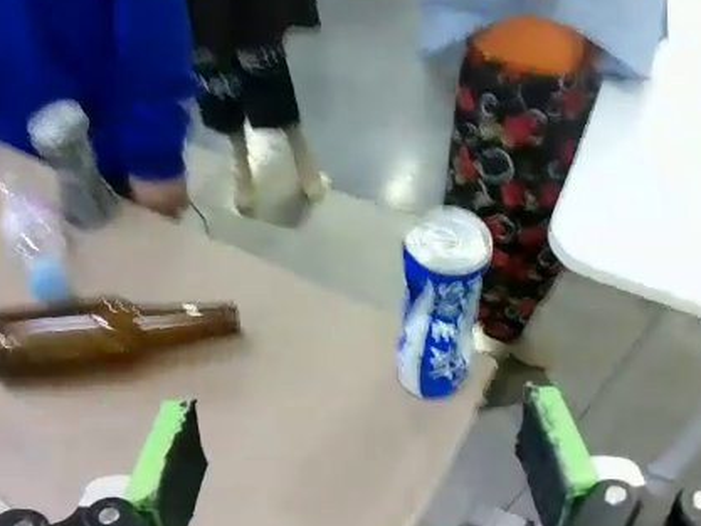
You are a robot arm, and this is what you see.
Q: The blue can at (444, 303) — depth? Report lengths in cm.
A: 35.0
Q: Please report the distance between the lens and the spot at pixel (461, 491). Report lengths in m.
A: 1.227
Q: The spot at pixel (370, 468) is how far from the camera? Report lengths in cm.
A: 37.2
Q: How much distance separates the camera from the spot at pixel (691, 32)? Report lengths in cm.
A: 91.9
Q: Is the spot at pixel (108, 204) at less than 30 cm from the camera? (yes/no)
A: no
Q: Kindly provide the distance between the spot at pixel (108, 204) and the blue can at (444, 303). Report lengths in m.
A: 0.353
